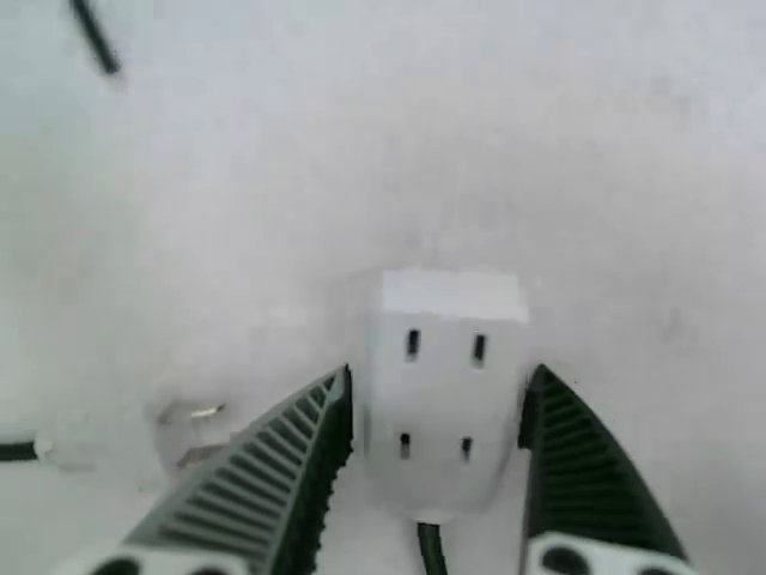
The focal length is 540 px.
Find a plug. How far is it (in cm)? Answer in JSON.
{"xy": [439, 388], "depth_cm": 10.2}
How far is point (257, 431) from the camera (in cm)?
10.0
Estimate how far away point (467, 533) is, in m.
0.136
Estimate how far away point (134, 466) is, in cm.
12.7
